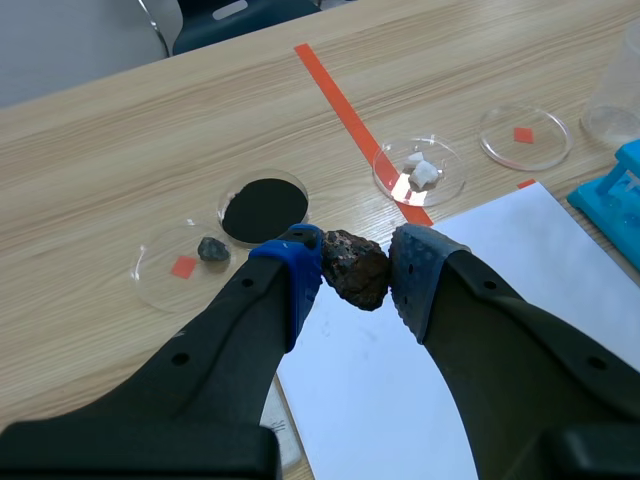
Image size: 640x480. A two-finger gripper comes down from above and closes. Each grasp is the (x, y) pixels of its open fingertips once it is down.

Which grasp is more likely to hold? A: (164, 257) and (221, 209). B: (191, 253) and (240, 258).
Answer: B

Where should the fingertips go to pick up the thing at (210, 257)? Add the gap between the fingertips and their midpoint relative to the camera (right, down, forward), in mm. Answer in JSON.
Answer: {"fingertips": [[206, 276], [224, 237]], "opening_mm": 42, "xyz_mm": [-99, 8, 362]}

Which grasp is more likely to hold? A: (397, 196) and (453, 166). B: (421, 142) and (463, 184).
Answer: A

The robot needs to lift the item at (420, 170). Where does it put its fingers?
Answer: [[396, 154], [438, 197]]

